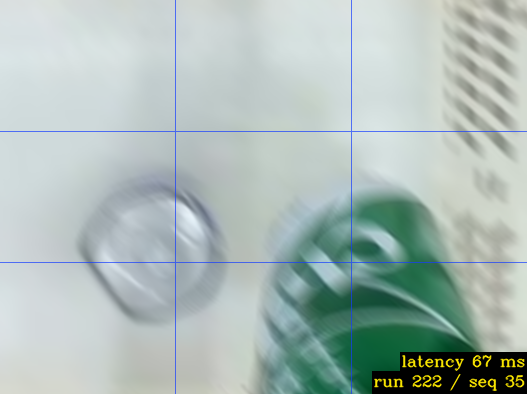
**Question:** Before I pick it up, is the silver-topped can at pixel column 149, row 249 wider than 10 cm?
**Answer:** No

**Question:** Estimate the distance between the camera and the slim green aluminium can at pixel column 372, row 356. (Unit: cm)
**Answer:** Approx. 13.3 cm

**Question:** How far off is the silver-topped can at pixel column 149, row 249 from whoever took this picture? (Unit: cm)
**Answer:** Approx. 38.7 cm

